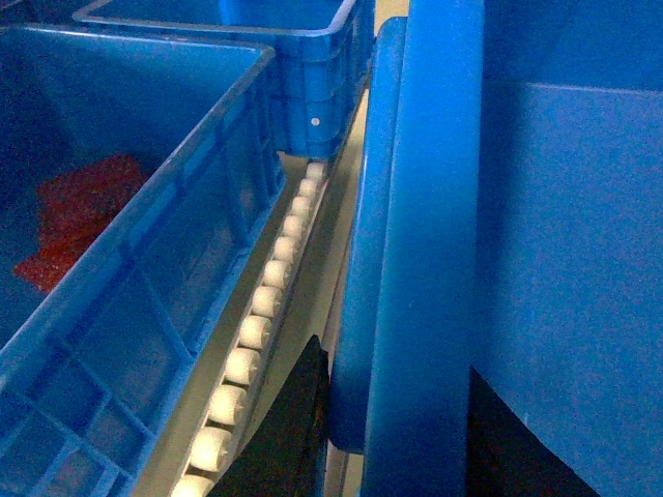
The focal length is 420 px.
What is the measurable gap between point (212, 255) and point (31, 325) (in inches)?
7.50

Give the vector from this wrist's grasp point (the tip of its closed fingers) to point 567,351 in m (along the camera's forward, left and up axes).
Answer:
(0.117, -0.109, -0.027)

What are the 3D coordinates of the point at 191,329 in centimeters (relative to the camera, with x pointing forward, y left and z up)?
(35.0, 12.6, -6.2)

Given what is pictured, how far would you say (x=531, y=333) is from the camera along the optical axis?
221 mm

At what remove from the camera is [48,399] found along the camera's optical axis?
203 millimetres

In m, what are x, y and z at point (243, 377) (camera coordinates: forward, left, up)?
(0.359, 0.084, -0.104)

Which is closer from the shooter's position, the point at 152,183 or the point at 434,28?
the point at 434,28

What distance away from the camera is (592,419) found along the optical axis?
0.205 meters

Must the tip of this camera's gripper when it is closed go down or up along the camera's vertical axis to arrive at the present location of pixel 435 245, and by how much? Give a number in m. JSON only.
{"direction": "up", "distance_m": 0.024}

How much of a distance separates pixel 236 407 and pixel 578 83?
341 millimetres

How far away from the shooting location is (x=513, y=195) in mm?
246

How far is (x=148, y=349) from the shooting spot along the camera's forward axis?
0.285 m

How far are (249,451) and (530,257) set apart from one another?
0.683ft

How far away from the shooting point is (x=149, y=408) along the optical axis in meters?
0.300

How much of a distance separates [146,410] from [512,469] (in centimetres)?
29.5

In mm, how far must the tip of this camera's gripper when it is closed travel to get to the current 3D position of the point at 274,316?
330

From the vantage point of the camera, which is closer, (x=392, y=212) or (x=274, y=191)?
(x=392, y=212)

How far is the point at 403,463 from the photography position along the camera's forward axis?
64 millimetres

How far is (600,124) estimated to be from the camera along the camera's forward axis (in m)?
0.263

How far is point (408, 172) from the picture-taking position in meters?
0.076

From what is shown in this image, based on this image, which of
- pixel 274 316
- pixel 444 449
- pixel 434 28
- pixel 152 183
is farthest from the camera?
pixel 274 316

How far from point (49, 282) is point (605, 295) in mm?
456

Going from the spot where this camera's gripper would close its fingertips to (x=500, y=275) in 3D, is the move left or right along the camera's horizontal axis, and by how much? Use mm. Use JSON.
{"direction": "right", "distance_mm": 80}

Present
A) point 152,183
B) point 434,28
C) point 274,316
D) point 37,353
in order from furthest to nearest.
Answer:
point 274,316, point 152,183, point 37,353, point 434,28

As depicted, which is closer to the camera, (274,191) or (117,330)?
(117,330)

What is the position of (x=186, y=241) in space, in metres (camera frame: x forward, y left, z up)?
(0.324, 0.120, 0.012)

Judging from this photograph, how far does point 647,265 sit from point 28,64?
648mm
